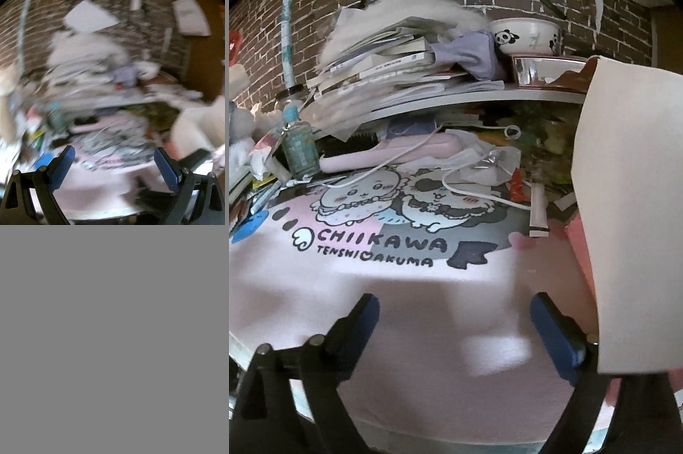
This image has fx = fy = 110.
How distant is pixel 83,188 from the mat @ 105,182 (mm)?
About 52 millimeters
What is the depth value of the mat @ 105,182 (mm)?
About 202 millimeters
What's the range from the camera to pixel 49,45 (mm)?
About 381 millimeters
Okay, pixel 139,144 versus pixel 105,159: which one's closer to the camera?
Pixel 105,159
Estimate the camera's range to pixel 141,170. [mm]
About 230 millimeters
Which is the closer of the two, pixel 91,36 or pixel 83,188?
Pixel 83,188
